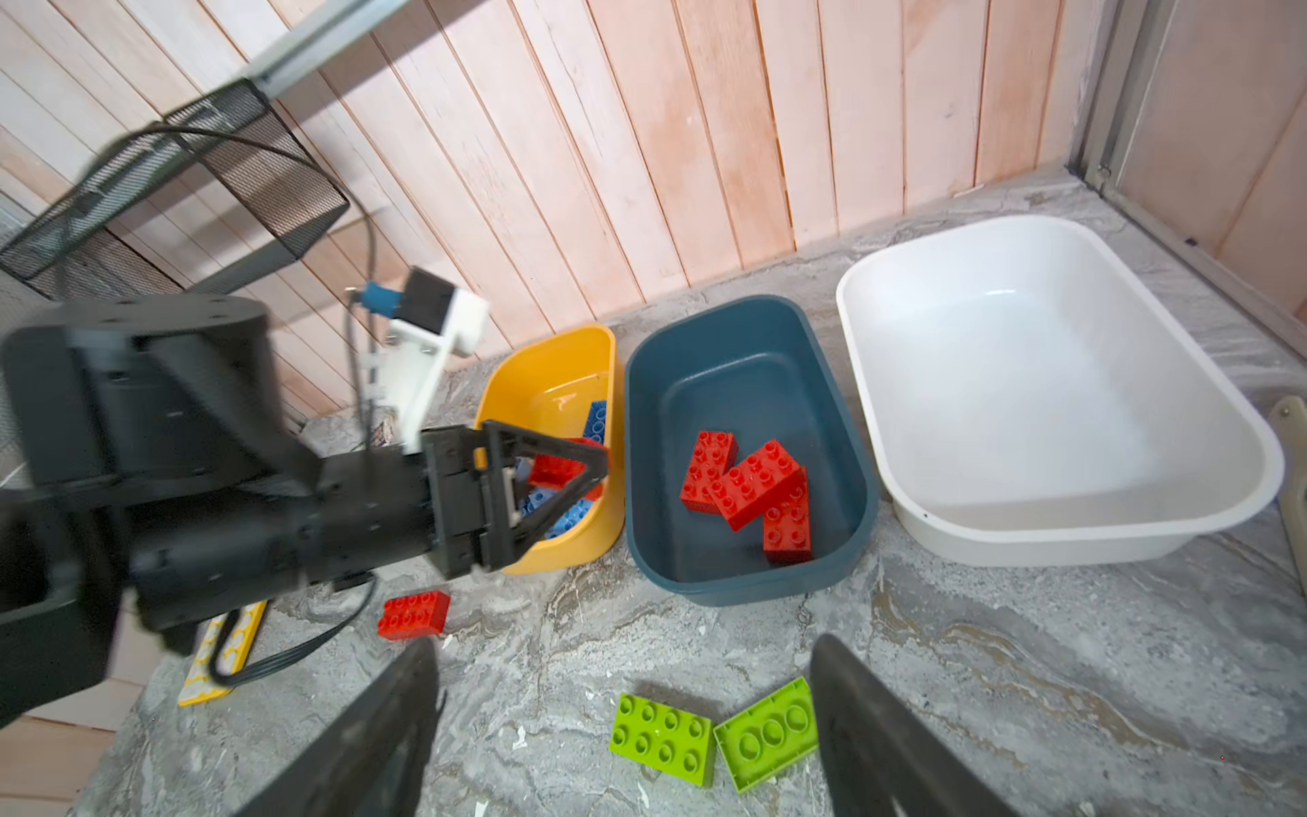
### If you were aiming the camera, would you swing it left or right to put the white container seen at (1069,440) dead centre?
Right.

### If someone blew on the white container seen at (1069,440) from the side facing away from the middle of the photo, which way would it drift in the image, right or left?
Left.

